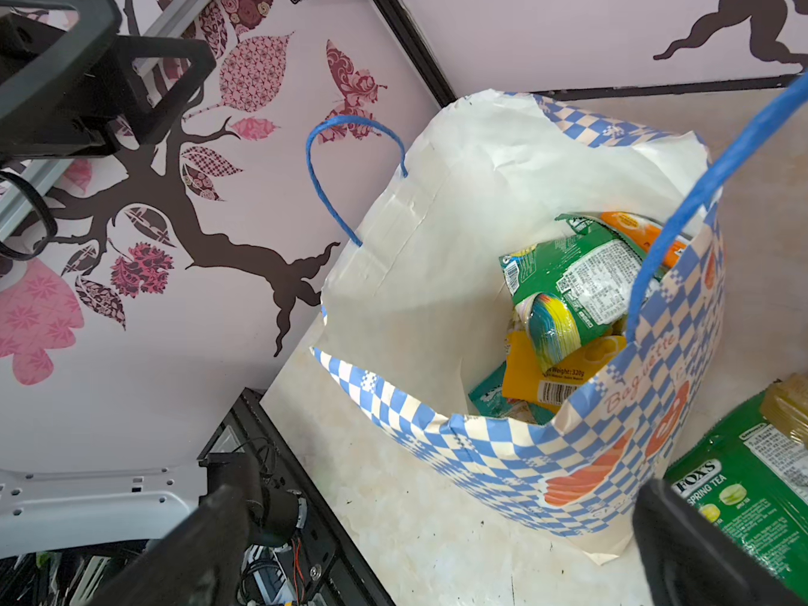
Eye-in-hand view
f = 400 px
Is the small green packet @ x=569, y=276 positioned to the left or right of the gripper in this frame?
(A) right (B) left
(A) right
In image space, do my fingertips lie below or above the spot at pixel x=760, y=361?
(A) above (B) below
(B) below
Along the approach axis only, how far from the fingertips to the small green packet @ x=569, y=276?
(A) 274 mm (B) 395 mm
(A) 274 mm
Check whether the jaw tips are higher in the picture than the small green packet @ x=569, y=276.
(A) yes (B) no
(B) no
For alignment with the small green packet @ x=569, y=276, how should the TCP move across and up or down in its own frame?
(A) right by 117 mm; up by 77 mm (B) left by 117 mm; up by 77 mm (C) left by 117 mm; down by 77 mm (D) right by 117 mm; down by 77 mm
(D) right by 117 mm; down by 77 mm
